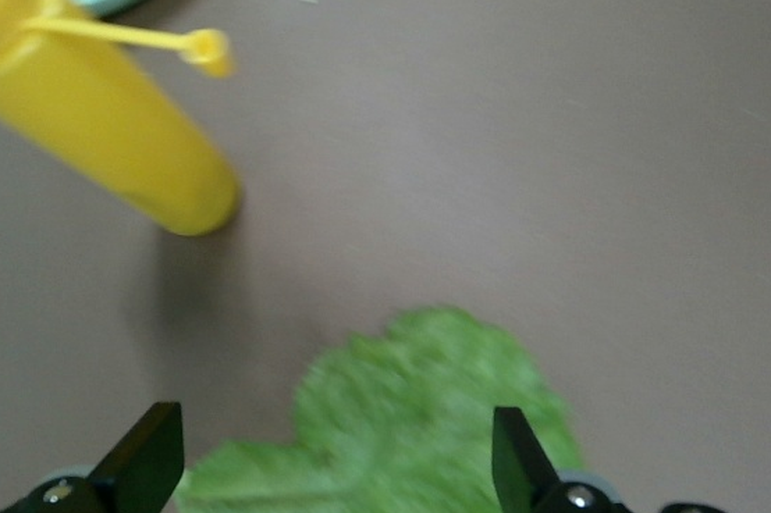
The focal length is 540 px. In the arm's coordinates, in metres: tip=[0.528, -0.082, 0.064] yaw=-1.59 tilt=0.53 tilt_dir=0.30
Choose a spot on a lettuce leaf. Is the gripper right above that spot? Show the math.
Lettuce leaf: pixel (384, 473)
Going straight down, the gripper lands at: (374, 422)
Gap right in the image ≈ 0.004 m
Gap up in the image ≈ -0.018 m
Image right, in the arm's axes = (cos(yaw), sin(yaw)) = (cos(-1.59), sin(-1.59)) = (-0.019, -1.000)
Image up, in the arm's axes = (-sin(yaw), cos(yaw)) = (1.000, -0.019)
Move = gap right × image right + gap up × image up = 0.004 × (-0.019, -1.000) + (-0.018) × (1.000, -0.019) = (-0.018, -0.004) m
Target = tip + move = (0.528, -0.082) + (-0.018, -0.004) = (0.510, -0.086) m
Distance to move = √((-0.018)² + (-0.004)²) = 0.018 m
Lined up (within 0.02 m)? 0.018 < 0.02, so yes
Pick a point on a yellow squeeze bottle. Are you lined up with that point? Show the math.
Yellow squeeze bottle: pixel (17, 49)
Going straight down, the gripper lands at: (374, 422)
Gap right in the image ≈ -0.083 m
Gap up in the image ≈ 0.100 m
Image right, in the arm's axes = (cos(yaw), sin(yaw)) = (cos(-1.59), sin(-1.59)) = (-0.019, -1.000)
Image up, in the arm's axes = (-sin(yaw), cos(yaw)) = (1.000, -0.019)
Move = gap right × image right + gap up × image up = -0.083 × (-0.019, -1.000) + 0.100 × (1.000, -0.019) = (0.102, 0.081) m
Target = tip + move = (0.528, -0.082) + (0.102, 0.081) = (0.630, -0.001) m
Distance to move = √(0.102² + 0.081²) = 0.130 m
Lined up (within 0.02 m)? 0.130 ≥ 0.02, so no
